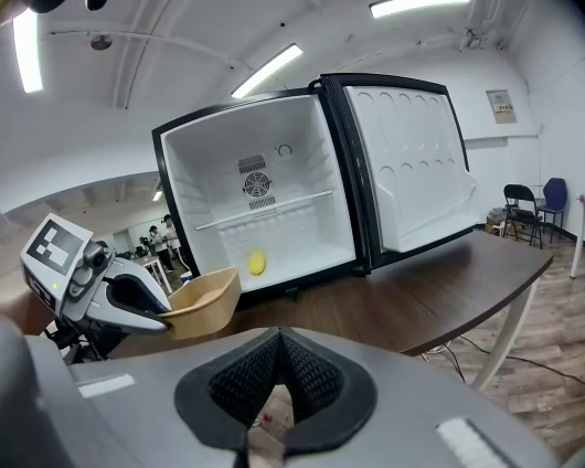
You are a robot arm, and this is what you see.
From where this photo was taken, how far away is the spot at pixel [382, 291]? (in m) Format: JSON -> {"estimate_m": 0.327}
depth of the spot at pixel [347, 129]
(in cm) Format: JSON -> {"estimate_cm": 32.0}
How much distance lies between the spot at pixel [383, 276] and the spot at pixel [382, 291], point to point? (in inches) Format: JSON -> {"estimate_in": 2.7}
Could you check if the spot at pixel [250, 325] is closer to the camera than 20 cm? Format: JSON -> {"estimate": false}
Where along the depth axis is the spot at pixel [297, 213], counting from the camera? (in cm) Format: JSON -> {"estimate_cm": 59.3}
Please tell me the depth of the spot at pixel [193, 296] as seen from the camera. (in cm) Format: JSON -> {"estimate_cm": 28.9}
